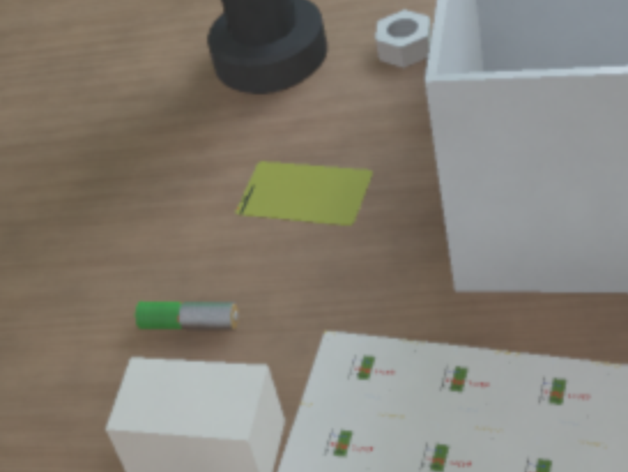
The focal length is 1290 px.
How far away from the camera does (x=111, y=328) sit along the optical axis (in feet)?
2.79

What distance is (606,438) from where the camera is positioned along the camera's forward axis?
0.73m

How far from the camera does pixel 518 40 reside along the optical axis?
919mm

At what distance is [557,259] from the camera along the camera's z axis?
2.590 feet

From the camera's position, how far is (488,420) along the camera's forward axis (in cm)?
75.3

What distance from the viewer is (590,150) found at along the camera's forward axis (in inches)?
28.49

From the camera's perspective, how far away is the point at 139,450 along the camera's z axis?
73.3 cm

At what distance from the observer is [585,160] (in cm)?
72.9

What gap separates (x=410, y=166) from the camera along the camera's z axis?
0.91 m
